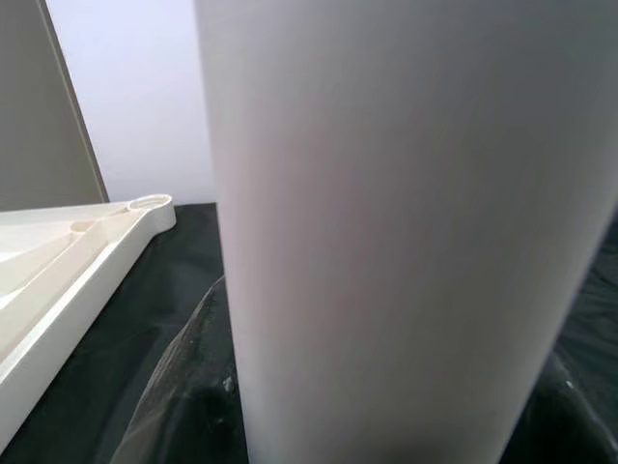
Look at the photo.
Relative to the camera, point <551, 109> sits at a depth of 4.0cm.
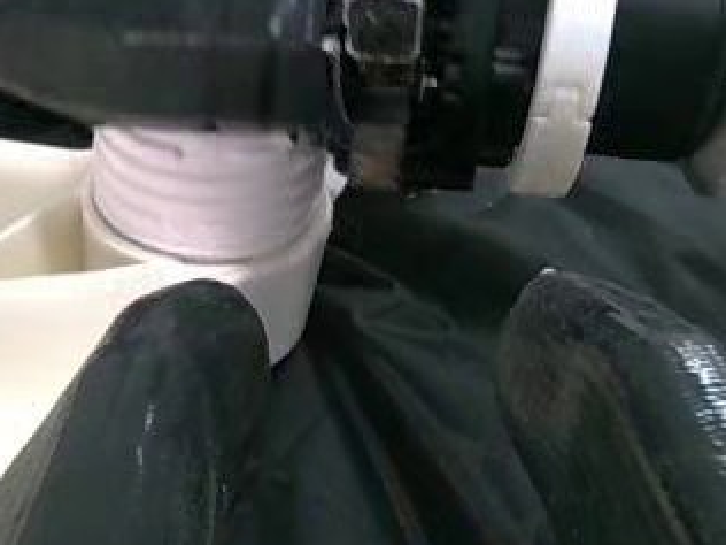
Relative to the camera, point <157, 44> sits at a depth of 14.4cm.
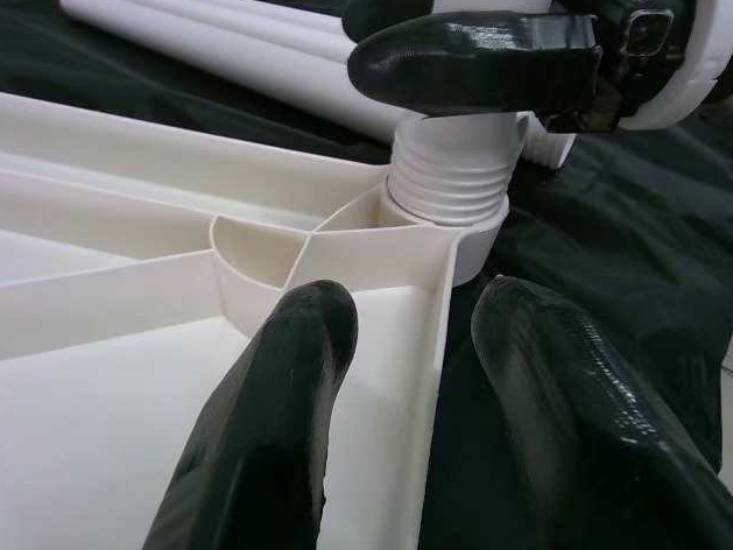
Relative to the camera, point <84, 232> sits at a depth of 19.7cm.
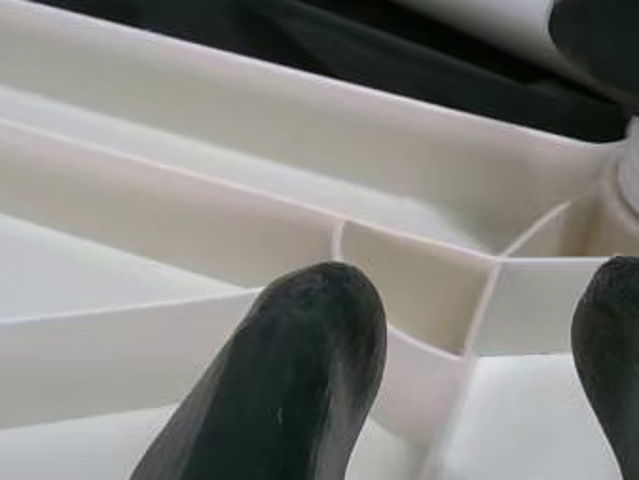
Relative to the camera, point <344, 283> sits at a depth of 9.3cm.
